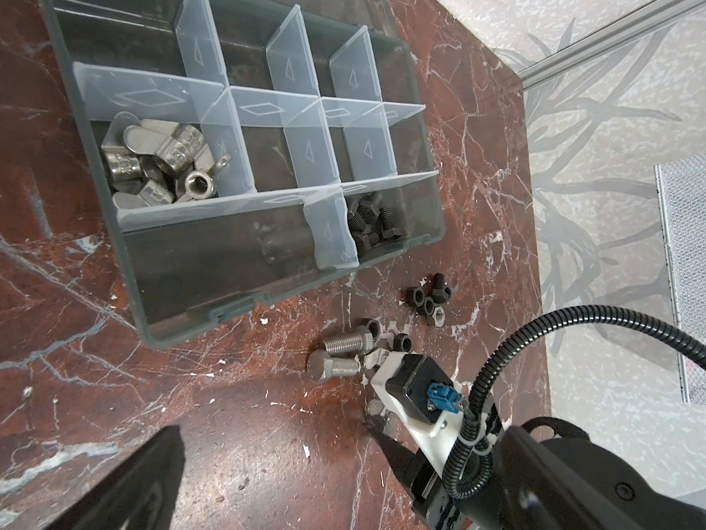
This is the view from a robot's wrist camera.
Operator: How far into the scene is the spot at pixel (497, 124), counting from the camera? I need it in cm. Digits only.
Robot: 59.0
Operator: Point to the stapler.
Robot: stapler not found
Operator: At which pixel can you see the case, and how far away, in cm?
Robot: (189, 278), 21.9 centimetres
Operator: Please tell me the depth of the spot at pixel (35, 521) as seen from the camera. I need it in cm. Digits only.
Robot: 16.1
